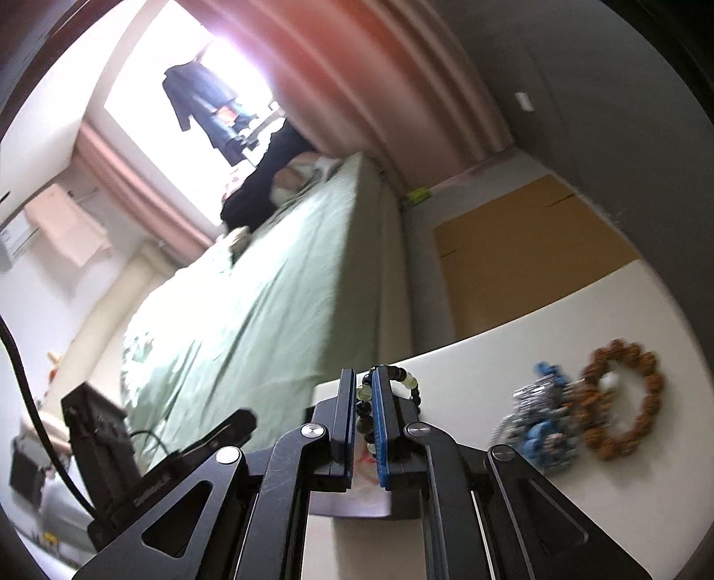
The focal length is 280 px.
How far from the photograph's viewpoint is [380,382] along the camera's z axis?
0.362ft

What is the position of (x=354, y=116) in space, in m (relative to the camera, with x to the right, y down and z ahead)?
(-0.046, -1.075, 1.296)

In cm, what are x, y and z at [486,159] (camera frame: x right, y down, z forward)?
(72.7, -87.0, 134.4)

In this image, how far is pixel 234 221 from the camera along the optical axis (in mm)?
1911

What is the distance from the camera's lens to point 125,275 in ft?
6.289

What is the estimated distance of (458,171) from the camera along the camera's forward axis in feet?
4.674

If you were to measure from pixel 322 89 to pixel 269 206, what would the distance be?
91.0 cm

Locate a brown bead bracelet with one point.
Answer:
[620,402]

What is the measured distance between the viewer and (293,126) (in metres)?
1.364

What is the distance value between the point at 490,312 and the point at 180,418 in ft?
3.329

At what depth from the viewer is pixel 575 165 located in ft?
2.354

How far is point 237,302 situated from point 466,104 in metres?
1.490

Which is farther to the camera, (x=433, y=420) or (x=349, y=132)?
(x=349, y=132)

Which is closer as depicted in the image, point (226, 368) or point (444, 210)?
point (226, 368)

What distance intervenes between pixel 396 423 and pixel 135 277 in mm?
2928

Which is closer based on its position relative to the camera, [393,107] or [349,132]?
[393,107]

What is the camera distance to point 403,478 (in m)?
0.067

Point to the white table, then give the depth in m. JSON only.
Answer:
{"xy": [512, 357], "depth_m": 0.235}

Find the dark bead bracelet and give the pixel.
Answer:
(403,379)

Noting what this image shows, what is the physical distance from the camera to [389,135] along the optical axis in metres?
1.330
